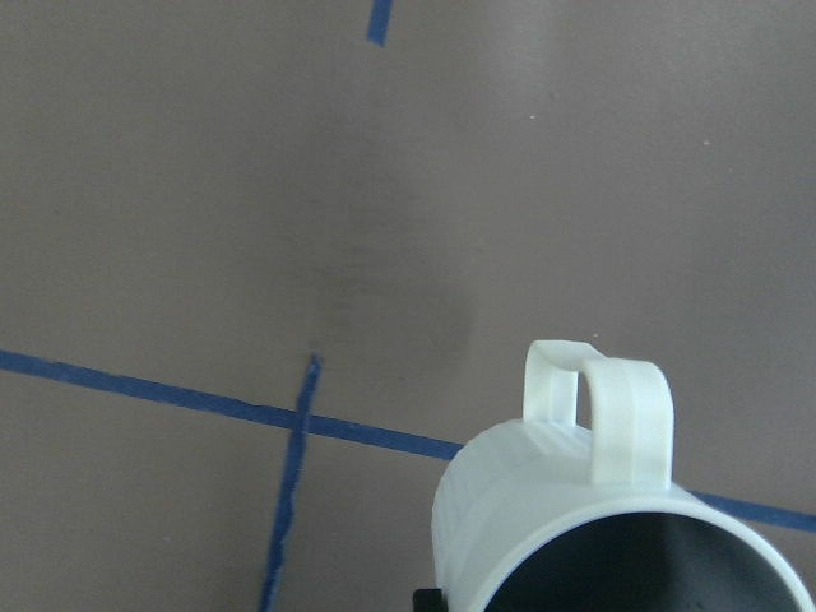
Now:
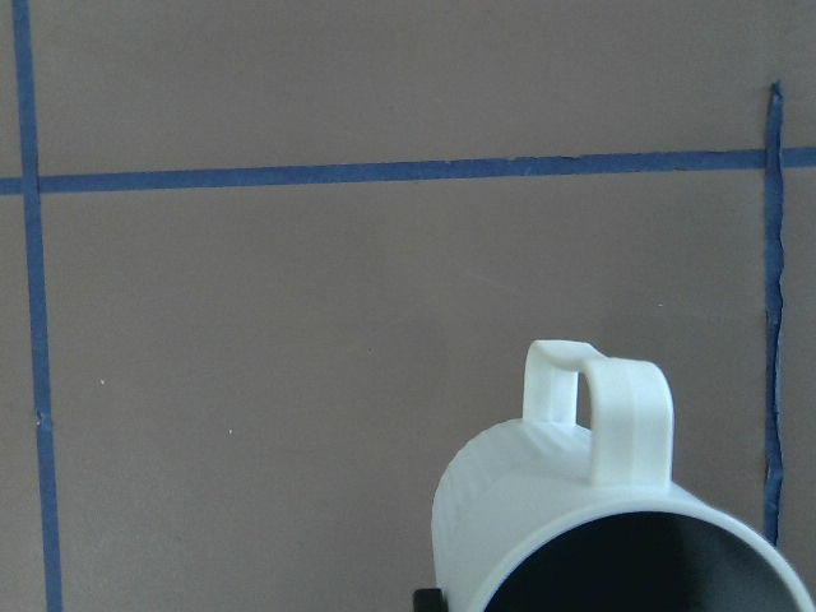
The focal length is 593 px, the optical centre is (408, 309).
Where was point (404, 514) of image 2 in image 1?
out of view
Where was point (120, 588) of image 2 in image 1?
out of view
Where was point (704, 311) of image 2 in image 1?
[205, 553]
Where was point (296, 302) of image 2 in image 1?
out of view
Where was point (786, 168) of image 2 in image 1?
[309, 434]
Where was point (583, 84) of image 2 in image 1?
[137, 310]
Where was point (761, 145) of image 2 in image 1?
[292, 407]
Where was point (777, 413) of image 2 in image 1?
out of view
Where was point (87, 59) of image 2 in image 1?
out of view
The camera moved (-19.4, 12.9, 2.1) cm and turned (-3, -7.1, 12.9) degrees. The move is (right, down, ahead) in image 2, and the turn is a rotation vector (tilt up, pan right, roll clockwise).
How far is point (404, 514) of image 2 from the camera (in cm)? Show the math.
In image 1: out of view, so can't triangulate
Depth by eye ≈ 32.8 cm
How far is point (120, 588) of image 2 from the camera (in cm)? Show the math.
In image 1: out of view, so can't triangulate
Depth by eye ≈ 34.2 cm
